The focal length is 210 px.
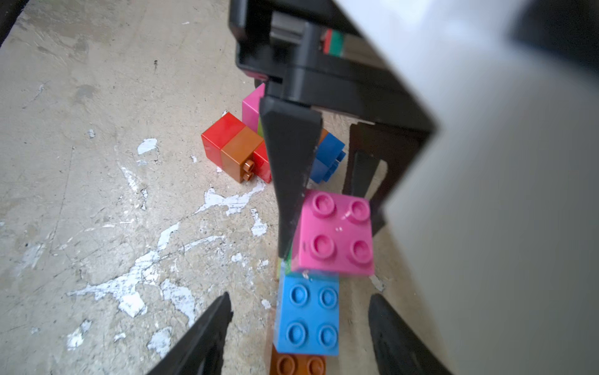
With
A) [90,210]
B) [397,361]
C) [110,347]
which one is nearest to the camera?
[397,361]

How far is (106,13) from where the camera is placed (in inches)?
9.00

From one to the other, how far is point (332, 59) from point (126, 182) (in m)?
0.183

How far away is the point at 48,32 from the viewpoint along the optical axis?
0.202 metres

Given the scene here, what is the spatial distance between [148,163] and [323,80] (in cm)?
17.5

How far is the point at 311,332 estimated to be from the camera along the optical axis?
0.347 feet

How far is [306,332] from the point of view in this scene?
0.345 feet

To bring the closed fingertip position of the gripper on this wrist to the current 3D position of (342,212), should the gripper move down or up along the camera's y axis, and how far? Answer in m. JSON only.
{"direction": "up", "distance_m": 0.040}

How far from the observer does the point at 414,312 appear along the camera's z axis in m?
0.182

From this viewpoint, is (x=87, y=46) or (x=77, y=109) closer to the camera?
(x=77, y=109)

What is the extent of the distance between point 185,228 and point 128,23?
0.753ft

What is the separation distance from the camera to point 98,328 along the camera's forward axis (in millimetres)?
130

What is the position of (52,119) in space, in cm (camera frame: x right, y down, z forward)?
(-20.2, -5.2, 17.2)

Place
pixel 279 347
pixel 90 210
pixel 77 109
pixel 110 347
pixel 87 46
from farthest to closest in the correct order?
pixel 87 46 > pixel 77 109 > pixel 90 210 > pixel 110 347 > pixel 279 347

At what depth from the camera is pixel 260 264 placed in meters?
0.167

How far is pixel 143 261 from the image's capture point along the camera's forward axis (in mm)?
149

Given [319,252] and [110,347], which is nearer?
[319,252]

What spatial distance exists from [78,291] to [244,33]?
179 millimetres

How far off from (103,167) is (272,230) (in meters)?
0.143

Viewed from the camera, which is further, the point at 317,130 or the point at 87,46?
the point at 87,46

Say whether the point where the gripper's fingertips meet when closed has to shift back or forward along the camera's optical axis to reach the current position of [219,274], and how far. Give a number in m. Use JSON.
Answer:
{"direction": "forward", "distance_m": 0.062}

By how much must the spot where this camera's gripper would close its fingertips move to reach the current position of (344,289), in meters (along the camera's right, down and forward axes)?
(0.038, 0.029, 0.080)

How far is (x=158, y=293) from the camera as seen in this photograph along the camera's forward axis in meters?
0.144

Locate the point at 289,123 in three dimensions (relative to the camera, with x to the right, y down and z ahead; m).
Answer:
(-0.003, -0.019, 0.069)

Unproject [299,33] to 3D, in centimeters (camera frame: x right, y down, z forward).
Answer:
(0.1, -4.2, 6.2)

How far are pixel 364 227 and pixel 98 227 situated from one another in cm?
18.3

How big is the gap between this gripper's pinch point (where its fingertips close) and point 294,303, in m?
0.012
